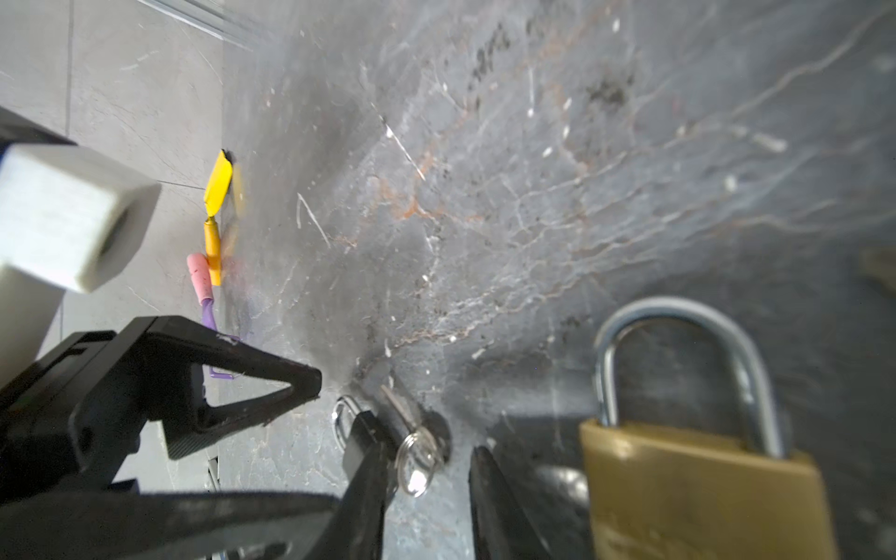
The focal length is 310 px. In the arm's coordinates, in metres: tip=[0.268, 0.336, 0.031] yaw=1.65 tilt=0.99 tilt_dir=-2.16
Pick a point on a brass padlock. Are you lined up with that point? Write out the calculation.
Brass padlock: pixel (689, 493)
Where the gripper would land if it went straight down: (467, 441)
Offset right in the image ~ 0.061 m
Offset up in the image ~ 0.011 m (measured in the arm's xy plane; from this camera angle, the point appears below the landing spot)
Image right, in the arm's axes = (cos(yaw), sin(yaw)) = (cos(1.65), sin(1.65)) = (-0.079, 0.997)
Image up, in the arm's axes = (-sin(yaw), cos(yaw)) = (-0.997, -0.079)
Move = offset right * image right + offset up * image up = 0.061 * (-0.079, 0.997) + 0.011 * (-0.997, -0.079) = (-0.016, 0.060) m
Goal = tip + move = (0.268, 0.336) + (-0.016, 0.060) = (0.252, 0.396) m
Distance to move = sqrt((-0.016)**2 + 0.060**2) = 0.062 m
Lined up (within 0.02 m)? 0.062 >= 0.02, so no
